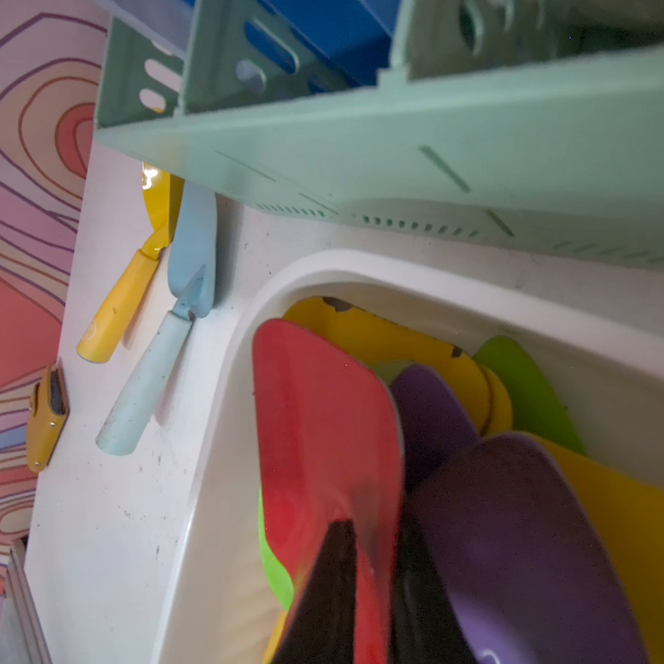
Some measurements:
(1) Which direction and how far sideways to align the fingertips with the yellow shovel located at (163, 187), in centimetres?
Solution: About 17.0 centimetres to the left.
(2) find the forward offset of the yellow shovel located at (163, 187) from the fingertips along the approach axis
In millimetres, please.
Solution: I'd say 241 millimetres.
